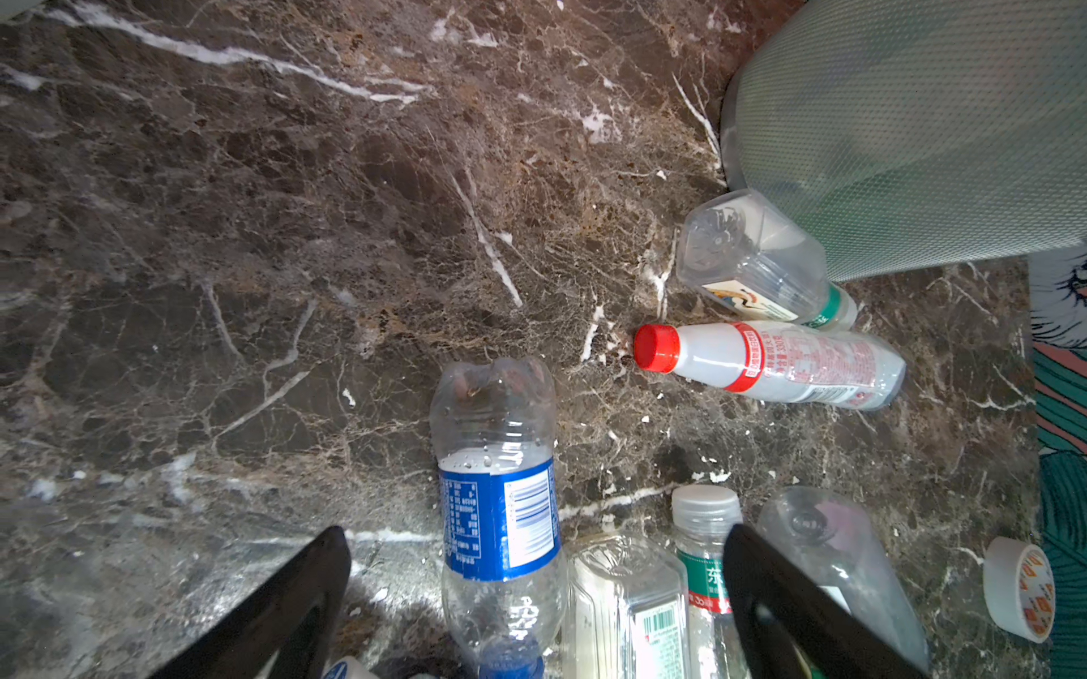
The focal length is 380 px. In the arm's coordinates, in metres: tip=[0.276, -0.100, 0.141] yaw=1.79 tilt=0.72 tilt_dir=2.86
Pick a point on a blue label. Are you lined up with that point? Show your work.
Blue label: at (501, 518)
Spot straight below the gripper: (454, 477)
Error right in the image ≈ 0.018 m
Error up in the image ≈ -0.015 m
Image right, in the arm's axes = (cos(yaw), sin(yaw)) = (cos(1.79), sin(1.79)) = (-0.217, 0.976)
Image up, in the arm's axes = (-sin(yaw), cos(yaw)) = (-0.976, -0.217)
Move = error right × image right + error up × image up = 0.018 × (-0.217, 0.976) + (-0.015) × (-0.976, -0.217) = (0.011, 0.021) m
Target = tip + move = (0.276, -0.100) + (0.011, 0.021) = (0.287, -0.079) m
Distance to move = √(0.011² + 0.021²) = 0.024 m
Lined up (within 0.02 m)? 0.024 ≥ 0.02, so no
